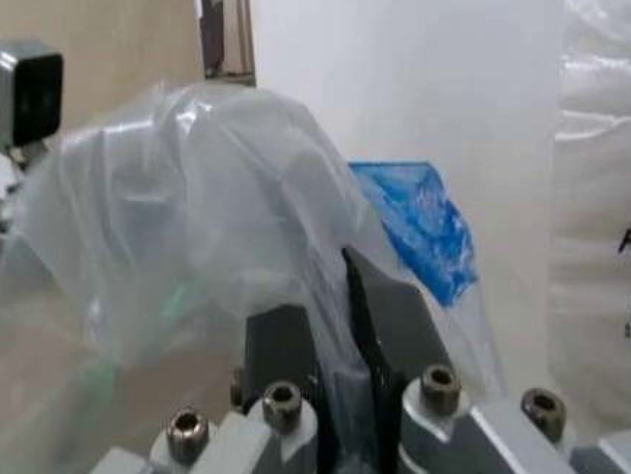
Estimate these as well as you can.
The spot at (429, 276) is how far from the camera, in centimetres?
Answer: Approximately 16.0 centimetres.
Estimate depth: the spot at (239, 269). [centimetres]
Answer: Approximately 12.7 centimetres.
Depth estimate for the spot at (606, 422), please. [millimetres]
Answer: That's 427 millimetres.
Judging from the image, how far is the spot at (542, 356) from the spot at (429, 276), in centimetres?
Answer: My estimate is 38.3 centimetres.
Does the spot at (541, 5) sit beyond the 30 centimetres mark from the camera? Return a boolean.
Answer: true
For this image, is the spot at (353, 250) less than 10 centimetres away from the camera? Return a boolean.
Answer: false
